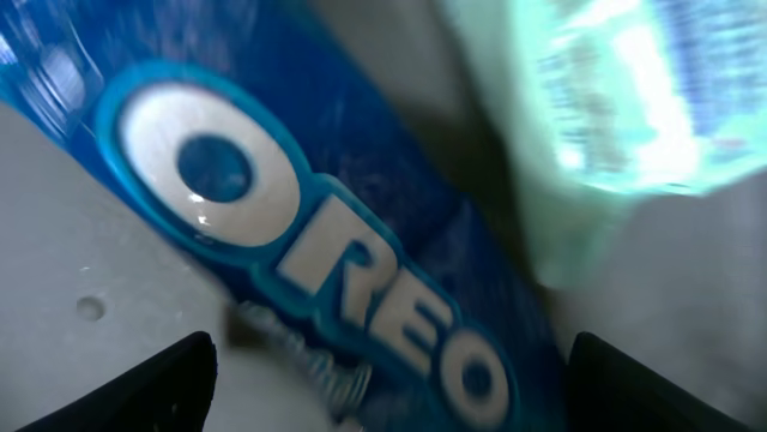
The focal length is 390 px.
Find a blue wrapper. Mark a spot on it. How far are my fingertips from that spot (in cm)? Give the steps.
Where the fingertips would meet: pixel (380, 355), depth ≈ 9.5 cm
Blue wrapper: pixel (204, 97), depth ≈ 6.9 cm
Forward = object depth - fingertip depth = 6.9 - 9.5 = -2.6 cm
Right of the fingertips ≈ -3.1 cm
Down from the fingertips ≈ -5.5 cm
Distance = √(forward² + right² + down²) = √((-2.6)² + (-3.1)² + (-5.5)²) = 6.8 cm
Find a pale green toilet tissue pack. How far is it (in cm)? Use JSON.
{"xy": [621, 82], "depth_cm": 6.0}
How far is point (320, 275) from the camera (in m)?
0.072
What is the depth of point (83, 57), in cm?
6.5
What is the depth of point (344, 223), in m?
0.075
